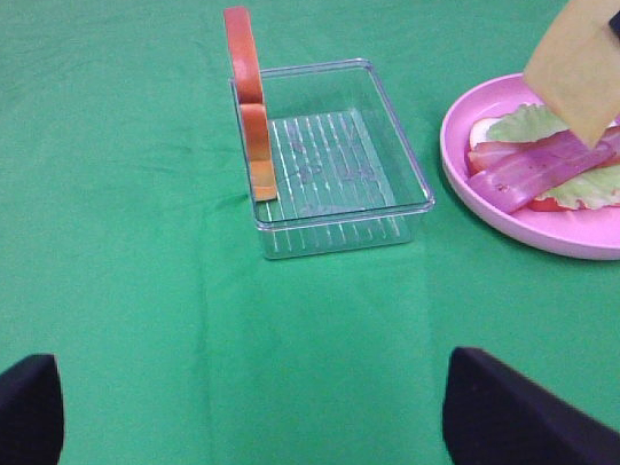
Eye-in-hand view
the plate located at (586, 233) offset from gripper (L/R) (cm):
26 right
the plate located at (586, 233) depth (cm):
44
